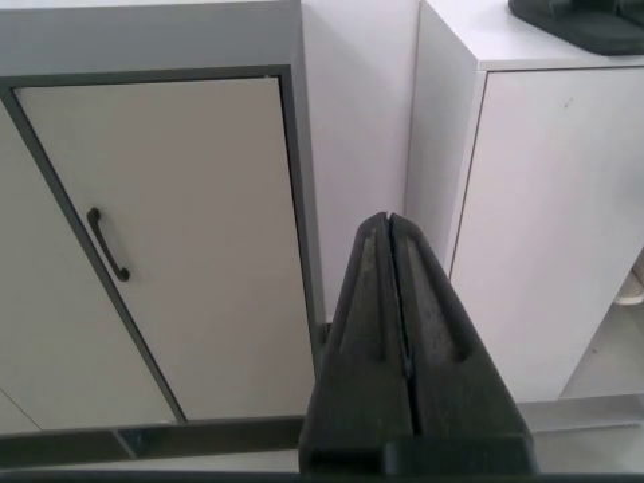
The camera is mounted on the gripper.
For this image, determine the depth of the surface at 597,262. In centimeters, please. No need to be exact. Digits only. 54
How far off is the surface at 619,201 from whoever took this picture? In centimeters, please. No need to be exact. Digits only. 48
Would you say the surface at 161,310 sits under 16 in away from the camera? no
